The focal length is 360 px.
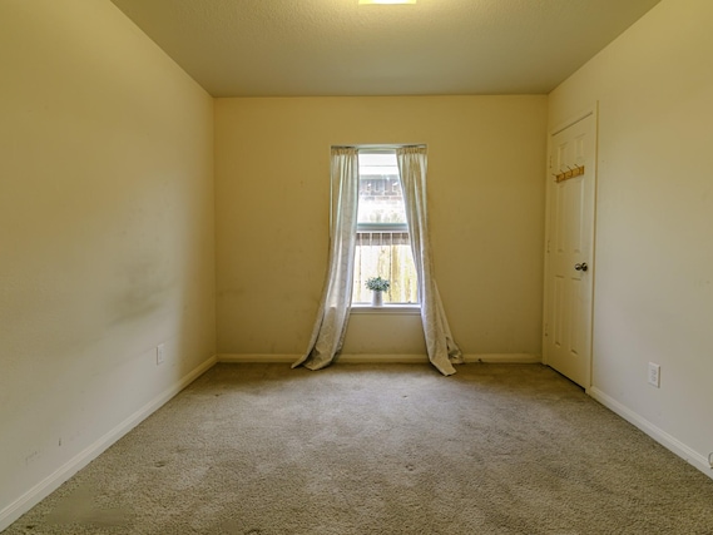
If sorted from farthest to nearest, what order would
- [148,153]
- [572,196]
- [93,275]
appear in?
[572,196]
[148,153]
[93,275]

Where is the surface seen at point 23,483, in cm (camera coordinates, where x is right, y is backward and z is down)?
(-136, -147, 88)

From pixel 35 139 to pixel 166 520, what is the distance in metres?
1.66

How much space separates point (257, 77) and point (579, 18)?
2.23 metres

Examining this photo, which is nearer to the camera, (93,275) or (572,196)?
(93,275)

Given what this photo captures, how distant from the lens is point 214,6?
6.57 ft

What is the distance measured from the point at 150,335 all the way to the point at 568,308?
3.10 meters

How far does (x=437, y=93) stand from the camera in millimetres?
3152

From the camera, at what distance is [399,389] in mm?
2731

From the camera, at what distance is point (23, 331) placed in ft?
4.81

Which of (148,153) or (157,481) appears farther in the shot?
(148,153)

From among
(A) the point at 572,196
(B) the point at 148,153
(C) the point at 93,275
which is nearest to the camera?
(C) the point at 93,275

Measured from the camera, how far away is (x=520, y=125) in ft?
10.5

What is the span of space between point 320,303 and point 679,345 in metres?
2.48

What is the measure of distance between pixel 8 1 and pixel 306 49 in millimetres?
1512

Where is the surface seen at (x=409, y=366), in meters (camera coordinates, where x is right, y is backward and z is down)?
(0.48, -3.24, 0.90)

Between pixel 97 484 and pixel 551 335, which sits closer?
pixel 97 484

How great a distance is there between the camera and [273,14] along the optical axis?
2.06m

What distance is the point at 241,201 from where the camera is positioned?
130 inches

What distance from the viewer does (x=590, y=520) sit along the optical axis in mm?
1388

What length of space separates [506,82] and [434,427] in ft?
8.95

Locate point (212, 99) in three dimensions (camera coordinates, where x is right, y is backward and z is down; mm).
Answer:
(-1304, -3242, -1521)

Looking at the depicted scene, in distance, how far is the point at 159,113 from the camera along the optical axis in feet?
7.90
